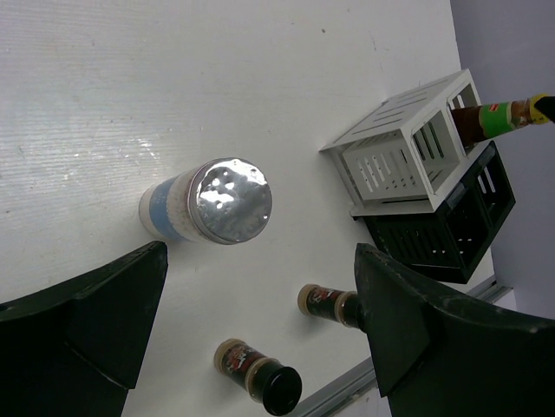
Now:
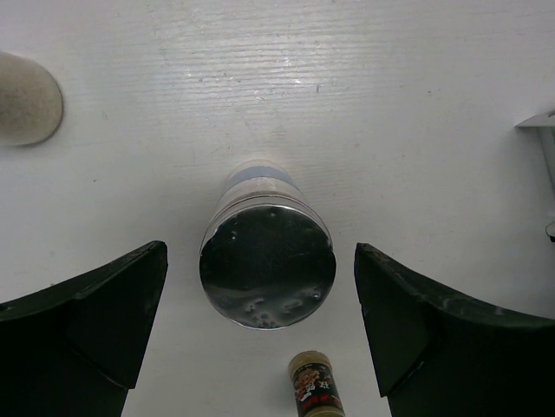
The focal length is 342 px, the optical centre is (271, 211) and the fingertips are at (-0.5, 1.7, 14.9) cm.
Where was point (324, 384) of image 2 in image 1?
[251, 350]
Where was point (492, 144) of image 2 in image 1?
[309, 162]
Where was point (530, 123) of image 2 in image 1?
[325, 148]
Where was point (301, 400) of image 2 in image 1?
[238, 368]
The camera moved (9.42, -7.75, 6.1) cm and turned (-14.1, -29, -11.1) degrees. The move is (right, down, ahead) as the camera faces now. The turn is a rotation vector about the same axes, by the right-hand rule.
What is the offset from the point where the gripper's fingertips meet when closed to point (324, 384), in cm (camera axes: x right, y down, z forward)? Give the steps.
Match in image 1: (251, 350)
Lens distortion: small
Corrected for the turn = (251, 350) rotated by (14.1, 29, 11.1) degrees = (410, 276)
Disparity in y = 276 − 384 = -108 px
Pixels from centre = 276 − 211 = 65 px
Depth = (focal length × move down − pixels from centre × move ahead) ÷ disparity = (342 × (-7.75) − 65 × 6.1) ÷ (-108) = (-2650.5 − 396.5) ÷ (-108) = -3047 ÷ (-108) = 28.2 cm
Right of the camera ≈ 4.5 cm
Down from the camera ≈ 14.4 cm
Offset = (right, down, depth) − fingertips = (4.5, 14.4, 28.2) − (-0.5, 1.7, 14.9) = (5.0, 12.7, 13.3) cm
Would the fingertips close on that exact spot? no
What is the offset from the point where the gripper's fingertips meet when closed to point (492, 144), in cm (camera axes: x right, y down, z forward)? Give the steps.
Match in image 1: (309, 162)
Lens distortion: small
Corrected for the turn = (309, 162) rotated by (14.1, 29, 11.1) degrees = (548, 78)
Disparity in y = 78 − 144 = -66 px
Pixels from centre = 78 − 211 = -133 px
Depth = (focal length × move down − pixels from centre × move ahead) ÷ disparity = (342 × (-7.75) − (-133) × 6.1) ÷ (-66) = (-2650.5 − (-811.3)) ÷ (-66) = -1839.2 ÷ (-66) = 27.9 cm
Right of the camera ≈ 18.3 cm
Down from the camera ≈ -5.6 cm
Offset = (right, down, depth) − fingertips = (18.3, -5.6, 27.9) − (-0.5, 1.7, 14.9) = (18.8, -7.3, 13.0) cm
Would the fingertips close on that exact spot? no
